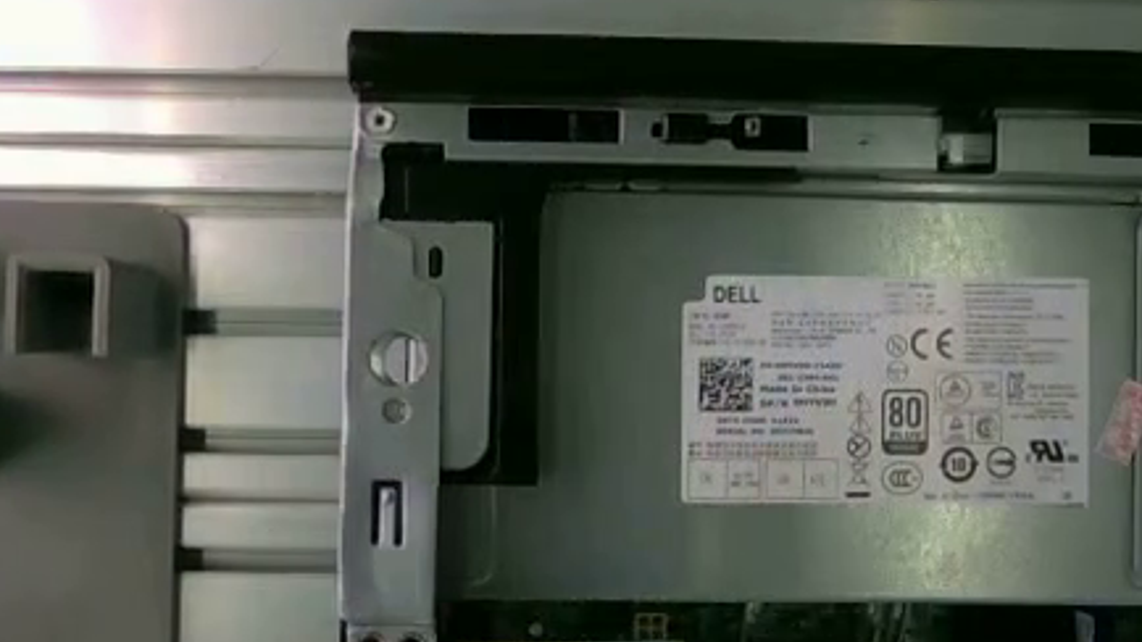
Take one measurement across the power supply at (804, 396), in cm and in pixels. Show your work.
True size ~ 7.8 cm
Edge pixels: (801, 601), (808, 185)
Size in the image = sqrt((808 - 801)**2 + (601 - 185)**2) = 416 px
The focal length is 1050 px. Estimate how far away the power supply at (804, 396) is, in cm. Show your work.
Distance = focal length * true size / size in the image = 1050 * 7.8 / 416 = 19.7 cm
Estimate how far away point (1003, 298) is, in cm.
19.6
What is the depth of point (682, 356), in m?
0.195
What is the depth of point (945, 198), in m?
0.195
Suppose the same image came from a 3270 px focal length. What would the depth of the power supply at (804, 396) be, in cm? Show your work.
Distance = focal length * true size / size in the image = 3270 * 7.8 / 416 = 61.3 cm
